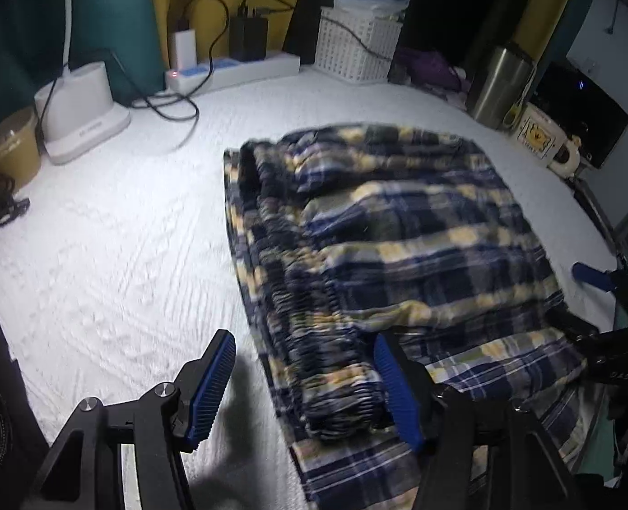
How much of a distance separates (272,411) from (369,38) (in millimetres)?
425

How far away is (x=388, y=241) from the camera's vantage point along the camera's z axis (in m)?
0.132

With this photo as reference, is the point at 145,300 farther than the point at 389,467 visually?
Yes

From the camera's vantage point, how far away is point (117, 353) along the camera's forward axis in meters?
0.107

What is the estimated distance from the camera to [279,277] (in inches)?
4.77

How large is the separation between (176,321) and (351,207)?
10.6 cm

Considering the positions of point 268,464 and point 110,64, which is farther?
point 110,64

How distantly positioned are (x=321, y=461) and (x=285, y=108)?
1.016ft

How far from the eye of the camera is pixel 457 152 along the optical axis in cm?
20.1

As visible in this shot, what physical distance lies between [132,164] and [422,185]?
225 mm

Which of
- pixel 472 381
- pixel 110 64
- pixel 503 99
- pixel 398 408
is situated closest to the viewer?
pixel 398 408

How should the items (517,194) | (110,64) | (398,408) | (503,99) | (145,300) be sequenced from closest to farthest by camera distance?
1. (398,408)
2. (145,300)
3. (110,64)
4. (517,194)
5. (503,99)

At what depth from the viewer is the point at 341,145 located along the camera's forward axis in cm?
15.3

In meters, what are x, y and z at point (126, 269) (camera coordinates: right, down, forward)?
(-0.110, 0.008, 0.135)

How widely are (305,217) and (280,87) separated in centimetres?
26.3

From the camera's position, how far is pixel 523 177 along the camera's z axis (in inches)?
11.82

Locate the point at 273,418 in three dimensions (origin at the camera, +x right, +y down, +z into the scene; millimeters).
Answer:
(-18, 74, 109)

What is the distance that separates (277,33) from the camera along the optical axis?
12.78 inches

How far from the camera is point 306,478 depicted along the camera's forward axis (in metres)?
0.083

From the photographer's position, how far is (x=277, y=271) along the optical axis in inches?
4.85

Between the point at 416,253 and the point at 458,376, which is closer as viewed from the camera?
the point at 458,376

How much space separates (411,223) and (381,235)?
0.064ft

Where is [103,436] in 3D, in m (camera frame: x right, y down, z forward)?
(-0.058, 0.050, 0.047)
